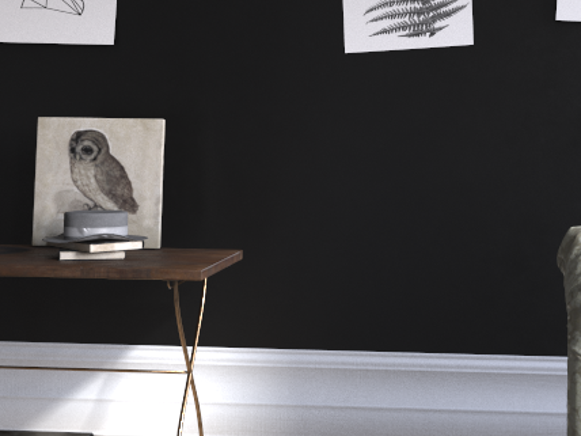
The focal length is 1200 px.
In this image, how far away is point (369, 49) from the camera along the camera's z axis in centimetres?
430

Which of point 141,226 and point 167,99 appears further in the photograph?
point 167,99

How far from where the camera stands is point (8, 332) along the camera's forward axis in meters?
4.63

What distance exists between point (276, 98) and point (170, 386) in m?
1.12

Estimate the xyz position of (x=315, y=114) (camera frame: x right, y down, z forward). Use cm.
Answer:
(9, -37, 436)

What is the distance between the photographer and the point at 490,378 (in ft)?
14.1

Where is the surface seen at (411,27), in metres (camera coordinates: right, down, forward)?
(0.43, -0.68, 4.27)

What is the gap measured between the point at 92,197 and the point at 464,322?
137cm

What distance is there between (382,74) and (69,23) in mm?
1157

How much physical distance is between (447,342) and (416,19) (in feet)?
3.83

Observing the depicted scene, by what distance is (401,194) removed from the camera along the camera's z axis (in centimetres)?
433

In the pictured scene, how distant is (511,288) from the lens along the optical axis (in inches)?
169

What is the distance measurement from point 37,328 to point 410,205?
4.76 feet

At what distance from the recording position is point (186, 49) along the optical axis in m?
4.42

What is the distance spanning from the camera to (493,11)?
422 cm

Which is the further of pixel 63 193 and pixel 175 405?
pixel 175 405

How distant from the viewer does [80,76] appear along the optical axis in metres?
4.50

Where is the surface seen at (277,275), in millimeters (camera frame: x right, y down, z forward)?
(-43, 205, 4433)

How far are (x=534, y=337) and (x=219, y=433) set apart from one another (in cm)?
119

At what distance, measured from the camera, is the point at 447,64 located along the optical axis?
4261 mm

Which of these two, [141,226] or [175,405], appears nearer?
[141,226]
